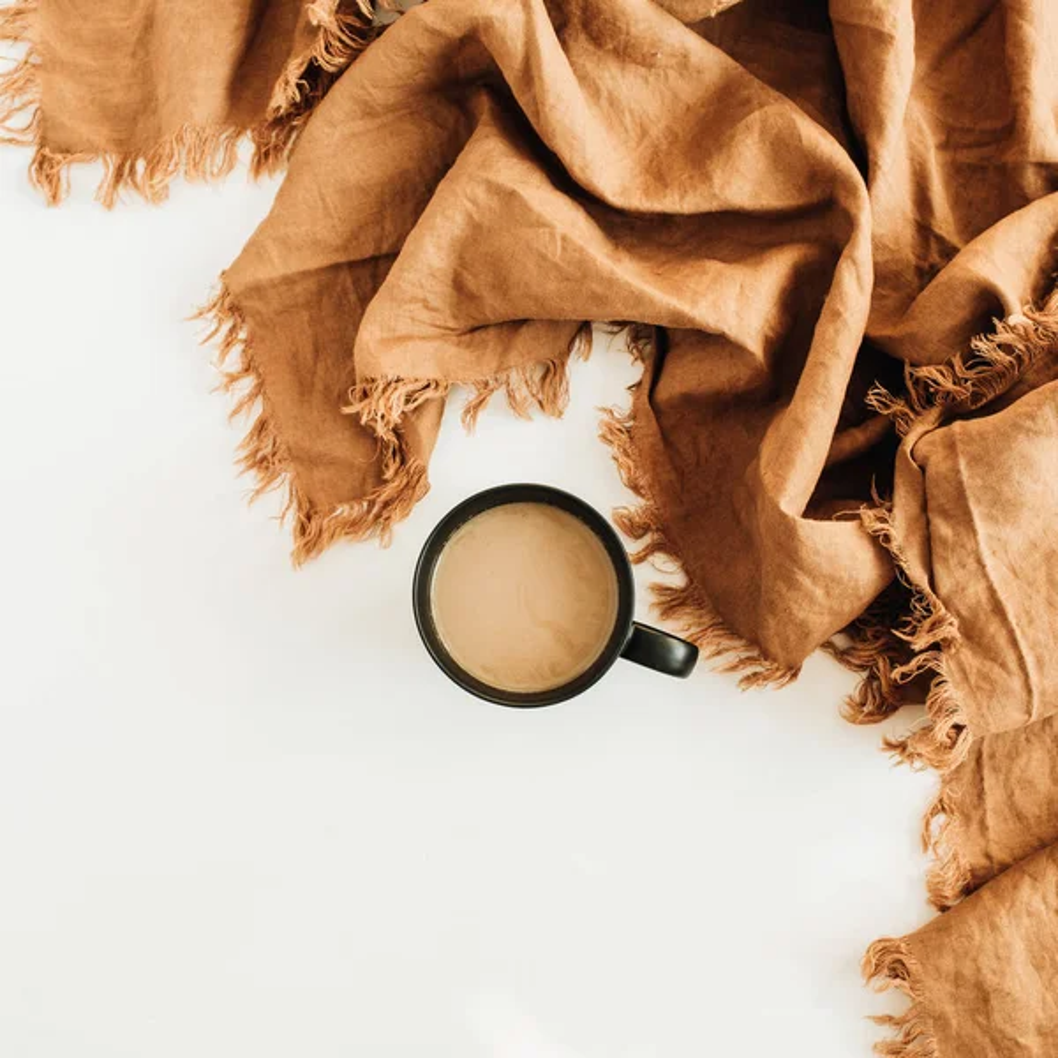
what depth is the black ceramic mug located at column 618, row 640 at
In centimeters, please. roughly 69.5 cm
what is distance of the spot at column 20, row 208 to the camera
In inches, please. roughly 31.0 in
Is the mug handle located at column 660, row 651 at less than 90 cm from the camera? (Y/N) Y
